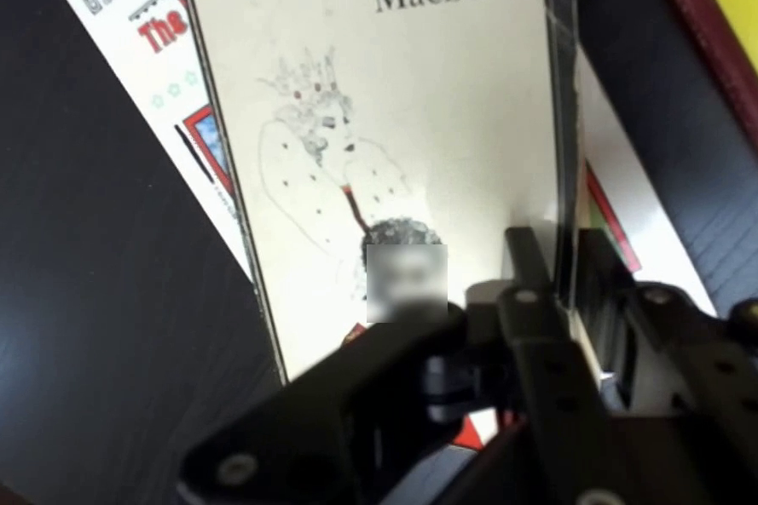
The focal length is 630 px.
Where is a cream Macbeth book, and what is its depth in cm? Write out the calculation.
Position in the image: (384, 8)
Edge pixels: (226, 141), (574, 54)
Size in the image = √((574 − 226)² + (141 − 54)²) = 359 px
True size ≈ 11.1 cm
Depth = focal length × true size ÷ size in the image = 630 × 11.1 ÷ 359 = 19.5 cm
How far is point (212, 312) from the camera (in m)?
0.238
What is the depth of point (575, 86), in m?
0.176
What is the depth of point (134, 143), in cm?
22.3
